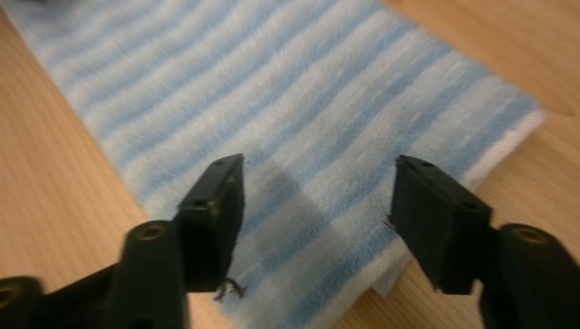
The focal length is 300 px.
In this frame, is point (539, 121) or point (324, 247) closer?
point (324, 247)

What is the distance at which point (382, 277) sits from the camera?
122 mm

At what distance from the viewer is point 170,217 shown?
0.420 feet

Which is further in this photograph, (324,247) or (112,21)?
(112,21)

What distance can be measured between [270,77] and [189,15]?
0.074 metres

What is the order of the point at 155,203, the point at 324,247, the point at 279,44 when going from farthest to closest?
1. the point at 279,44
2. the point at 155,203
3. the point at 324,247

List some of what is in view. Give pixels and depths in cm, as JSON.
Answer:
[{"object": "cloth", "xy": [286, 96], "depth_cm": 15.8}]

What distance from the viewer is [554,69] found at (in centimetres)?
14.5

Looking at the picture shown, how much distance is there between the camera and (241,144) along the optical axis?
0.146 metres

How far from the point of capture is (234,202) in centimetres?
8.7

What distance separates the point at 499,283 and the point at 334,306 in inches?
2.36

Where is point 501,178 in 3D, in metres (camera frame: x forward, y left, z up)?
(0.129, -0.093, -0.006)

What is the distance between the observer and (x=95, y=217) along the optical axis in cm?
14.8

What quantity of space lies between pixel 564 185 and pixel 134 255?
0.531ft

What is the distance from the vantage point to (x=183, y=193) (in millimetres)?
134

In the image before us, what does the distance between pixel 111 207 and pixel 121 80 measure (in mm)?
76

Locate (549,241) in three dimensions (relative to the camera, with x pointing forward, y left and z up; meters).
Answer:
(0.062, -0.055, -0.016)

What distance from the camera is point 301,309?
0.324 ft
